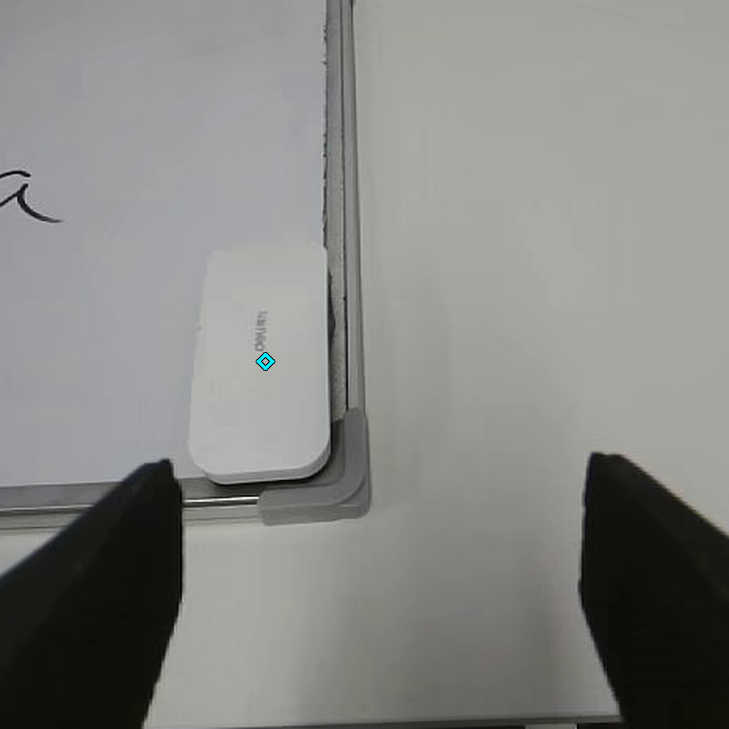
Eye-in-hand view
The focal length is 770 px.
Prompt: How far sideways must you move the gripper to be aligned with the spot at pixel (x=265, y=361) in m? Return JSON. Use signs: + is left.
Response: {"left_m": 0.048}

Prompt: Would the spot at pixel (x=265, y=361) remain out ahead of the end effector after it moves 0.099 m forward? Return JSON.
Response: {"result": true}

